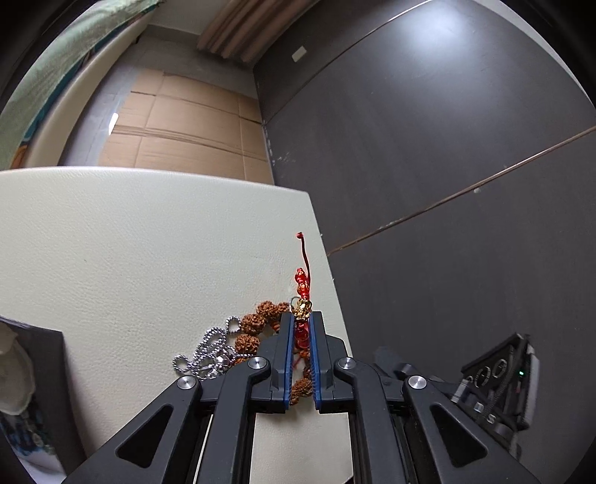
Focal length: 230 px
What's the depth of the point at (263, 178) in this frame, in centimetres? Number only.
87.3

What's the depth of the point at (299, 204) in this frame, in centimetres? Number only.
26.5

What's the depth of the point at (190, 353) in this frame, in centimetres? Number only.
14.0

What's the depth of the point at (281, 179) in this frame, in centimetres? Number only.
88.0

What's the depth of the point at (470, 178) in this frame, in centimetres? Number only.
39.5

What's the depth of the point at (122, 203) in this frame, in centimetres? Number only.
13.5

